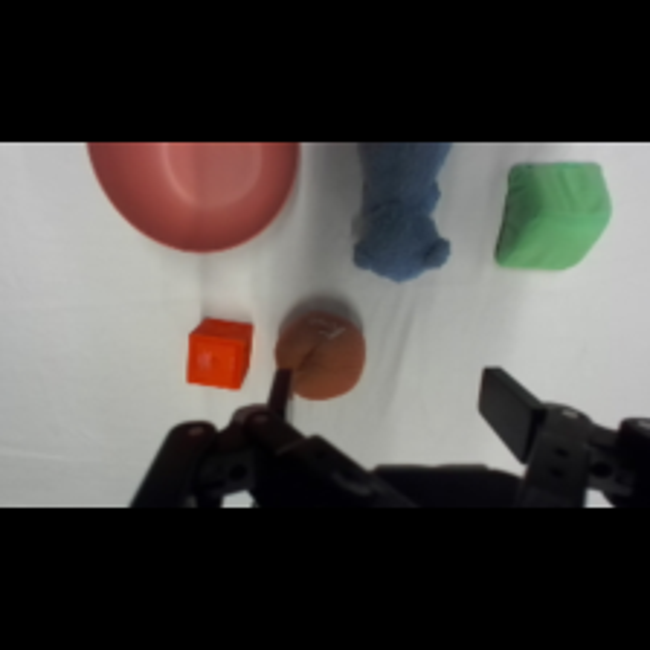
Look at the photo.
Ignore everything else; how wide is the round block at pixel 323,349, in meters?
0.09
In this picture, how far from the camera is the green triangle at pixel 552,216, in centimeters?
30
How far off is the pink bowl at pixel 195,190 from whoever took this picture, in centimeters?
35
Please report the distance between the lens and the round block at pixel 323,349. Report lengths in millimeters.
333
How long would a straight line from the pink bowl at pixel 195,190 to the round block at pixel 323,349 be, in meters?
0.20
